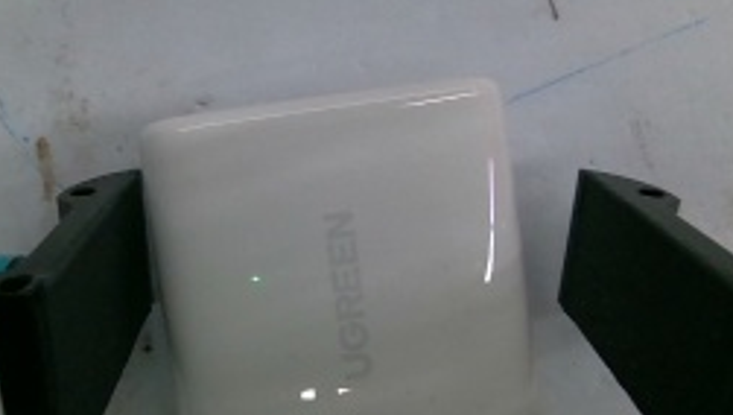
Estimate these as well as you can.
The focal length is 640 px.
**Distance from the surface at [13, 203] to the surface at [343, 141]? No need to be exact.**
2 inches

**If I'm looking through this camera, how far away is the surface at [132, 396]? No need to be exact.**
4 inches

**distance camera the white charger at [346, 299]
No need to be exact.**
3 inches

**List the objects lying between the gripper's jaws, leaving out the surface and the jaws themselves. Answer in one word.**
charger

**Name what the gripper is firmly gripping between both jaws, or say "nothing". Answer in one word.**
Nothing

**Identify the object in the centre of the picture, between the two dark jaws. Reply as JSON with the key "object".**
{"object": "white UGREEN charger"}

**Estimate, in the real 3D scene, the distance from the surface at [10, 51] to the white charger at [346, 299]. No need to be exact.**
3 inches

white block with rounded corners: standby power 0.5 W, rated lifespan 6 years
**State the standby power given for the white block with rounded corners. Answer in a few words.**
0.5 W

